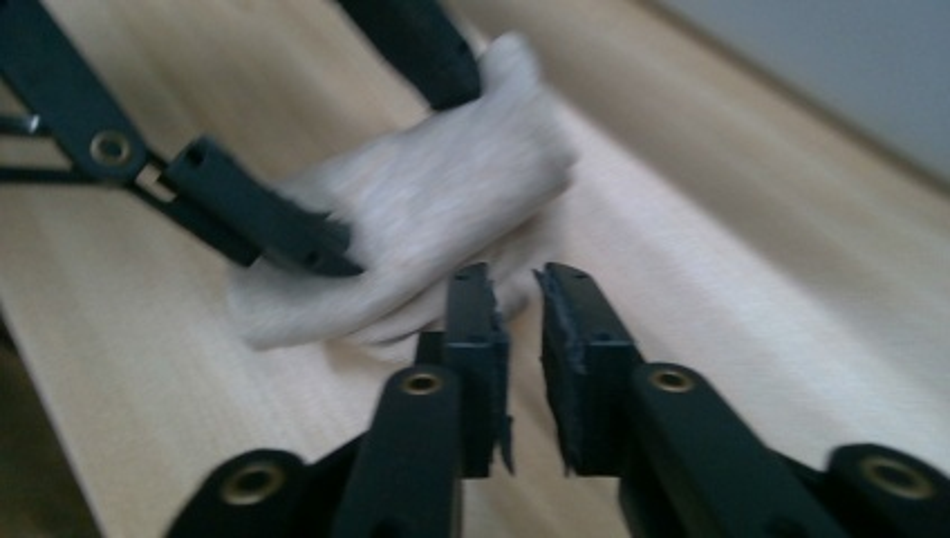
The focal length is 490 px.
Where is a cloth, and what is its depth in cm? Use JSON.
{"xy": [440, 191], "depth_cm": 10.5}
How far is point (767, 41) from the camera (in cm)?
15.3
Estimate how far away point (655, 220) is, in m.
0.140
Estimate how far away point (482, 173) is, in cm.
10.2
